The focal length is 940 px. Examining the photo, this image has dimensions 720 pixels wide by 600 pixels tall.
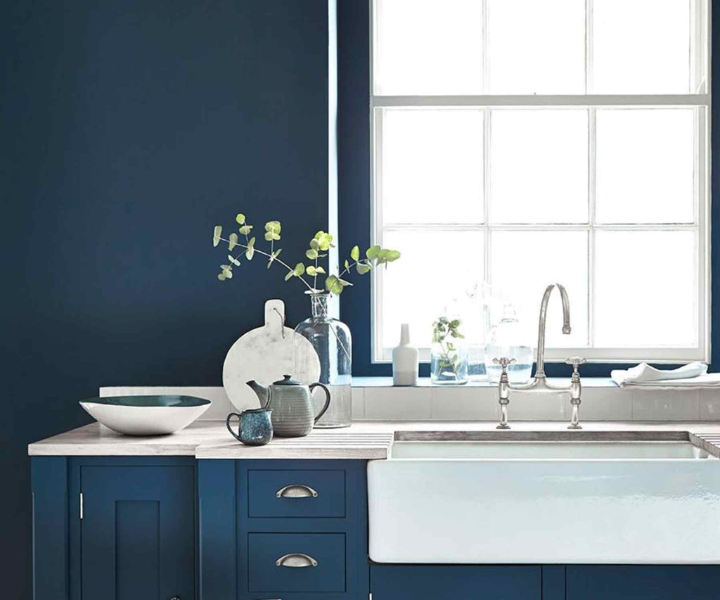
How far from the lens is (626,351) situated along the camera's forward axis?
11.8 ft

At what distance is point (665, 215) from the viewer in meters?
3.63

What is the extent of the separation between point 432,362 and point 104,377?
1.16m

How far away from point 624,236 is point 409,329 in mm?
942

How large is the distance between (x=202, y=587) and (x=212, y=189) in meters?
1.36

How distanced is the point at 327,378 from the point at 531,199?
1153 mm

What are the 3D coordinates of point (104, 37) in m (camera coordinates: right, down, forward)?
(-0.89, -0.91, 3.29)

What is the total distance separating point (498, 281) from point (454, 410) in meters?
0.64

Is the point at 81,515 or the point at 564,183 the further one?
the point at 564,183

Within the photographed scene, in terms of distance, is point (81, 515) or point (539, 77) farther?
point (539, 77)

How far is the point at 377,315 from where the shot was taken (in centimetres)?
364

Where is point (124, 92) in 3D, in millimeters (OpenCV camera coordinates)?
(-823, -723, 3289)

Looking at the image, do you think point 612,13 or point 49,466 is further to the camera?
point 612,13

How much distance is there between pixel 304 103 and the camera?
3283 mm

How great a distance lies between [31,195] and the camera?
10.8ft

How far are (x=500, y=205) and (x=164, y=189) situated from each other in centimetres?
128

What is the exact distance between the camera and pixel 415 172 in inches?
145

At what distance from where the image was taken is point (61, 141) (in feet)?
10.8

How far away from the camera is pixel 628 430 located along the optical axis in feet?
9.84

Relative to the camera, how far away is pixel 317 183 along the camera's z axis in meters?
3.28

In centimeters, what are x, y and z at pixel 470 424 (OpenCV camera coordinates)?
(37, 42, 316)
